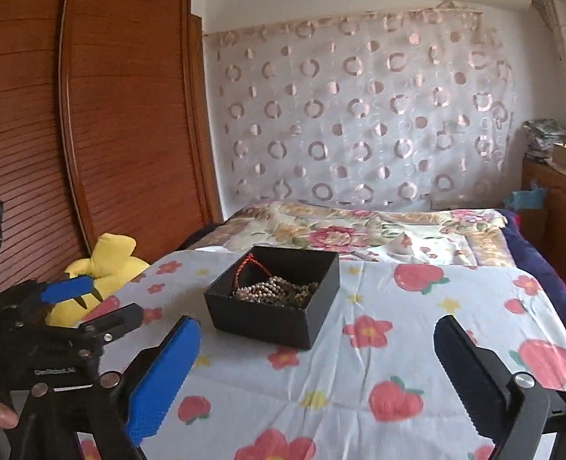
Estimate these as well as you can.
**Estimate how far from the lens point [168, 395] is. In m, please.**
0.078 m

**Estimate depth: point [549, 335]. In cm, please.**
20.6 cm

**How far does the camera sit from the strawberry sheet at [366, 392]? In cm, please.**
22.3 cm

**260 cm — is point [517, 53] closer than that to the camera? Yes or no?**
Yes

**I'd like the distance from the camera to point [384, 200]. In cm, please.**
208.3 cm

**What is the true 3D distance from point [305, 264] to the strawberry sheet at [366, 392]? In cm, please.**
19.7 cm

